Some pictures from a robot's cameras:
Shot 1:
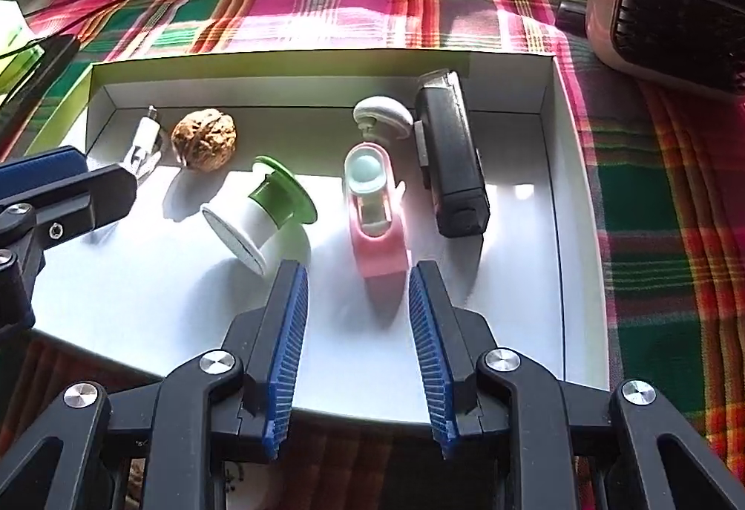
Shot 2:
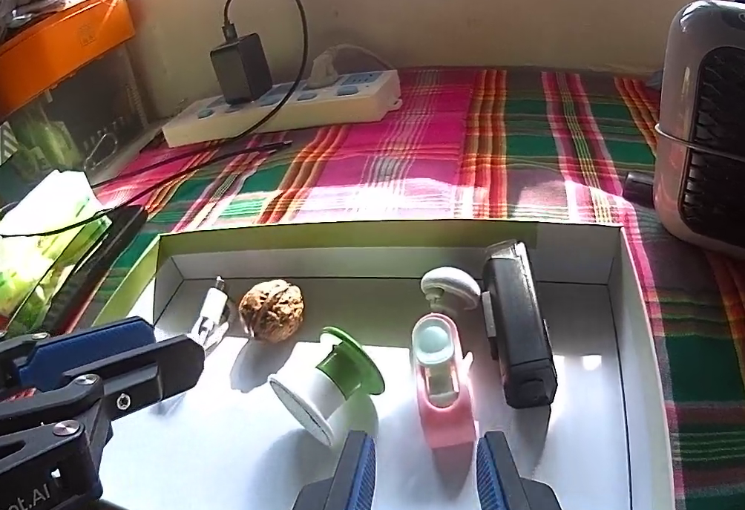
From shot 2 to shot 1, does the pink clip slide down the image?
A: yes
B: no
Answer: B
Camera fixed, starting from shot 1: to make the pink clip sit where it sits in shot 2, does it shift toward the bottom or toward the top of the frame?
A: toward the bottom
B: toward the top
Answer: A
